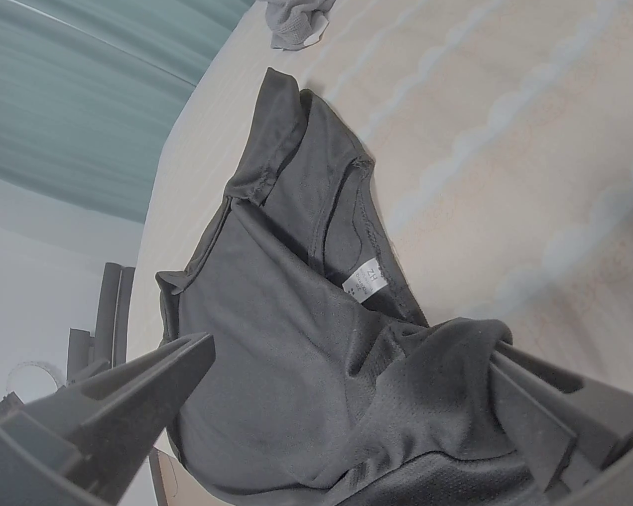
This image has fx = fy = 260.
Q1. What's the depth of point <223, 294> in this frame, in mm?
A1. 299 millimetres

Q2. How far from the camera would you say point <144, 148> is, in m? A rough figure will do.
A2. 1.63 metres

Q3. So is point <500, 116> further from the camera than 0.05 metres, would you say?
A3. yes

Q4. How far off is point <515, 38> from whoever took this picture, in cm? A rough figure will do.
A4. 10 centimetres

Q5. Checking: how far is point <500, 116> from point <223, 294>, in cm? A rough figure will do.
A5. 31 centimetres

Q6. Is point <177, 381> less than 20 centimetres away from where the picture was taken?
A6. yes

